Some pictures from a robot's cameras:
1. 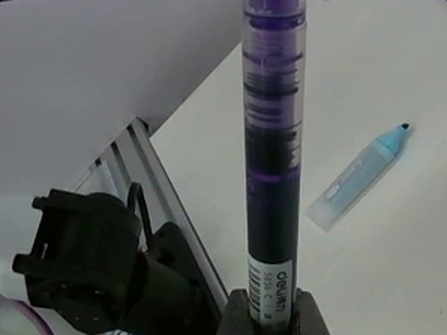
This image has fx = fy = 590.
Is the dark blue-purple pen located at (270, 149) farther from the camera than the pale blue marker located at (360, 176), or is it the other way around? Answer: The pale blue marker.
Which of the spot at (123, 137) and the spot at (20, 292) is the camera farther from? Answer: The spot at (123, 137).
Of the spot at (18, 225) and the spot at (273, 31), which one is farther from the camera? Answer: The spot at (18, 225).
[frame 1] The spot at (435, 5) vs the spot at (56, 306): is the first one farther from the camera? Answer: Yes.
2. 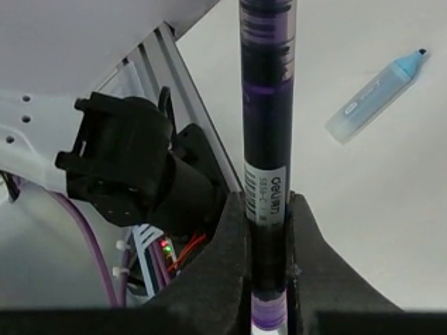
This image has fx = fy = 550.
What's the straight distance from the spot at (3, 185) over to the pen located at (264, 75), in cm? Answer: Approximately 78.3 cm.
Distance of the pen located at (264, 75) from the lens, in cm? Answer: Approximately 9.7 cm.
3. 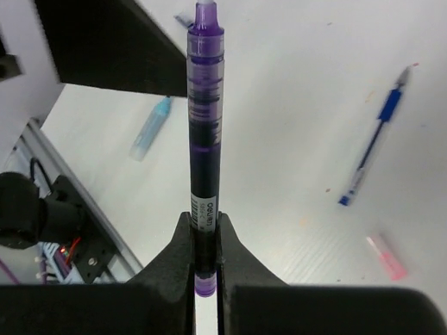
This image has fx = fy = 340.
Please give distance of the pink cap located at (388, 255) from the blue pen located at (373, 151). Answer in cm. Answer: Approximately 9.2 cm.
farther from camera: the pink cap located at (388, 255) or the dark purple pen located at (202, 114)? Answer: The pink cap.
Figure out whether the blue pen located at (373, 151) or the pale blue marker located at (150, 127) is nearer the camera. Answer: The blue pen.
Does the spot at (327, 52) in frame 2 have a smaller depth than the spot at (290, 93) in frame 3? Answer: No.
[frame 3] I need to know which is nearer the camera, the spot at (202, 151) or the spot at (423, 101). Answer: The spot at (202, 151).
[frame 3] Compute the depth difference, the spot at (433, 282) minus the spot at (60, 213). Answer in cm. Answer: Approximately -20.3 cm.
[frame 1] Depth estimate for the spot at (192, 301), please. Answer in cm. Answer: Approximately 47.7 cm.
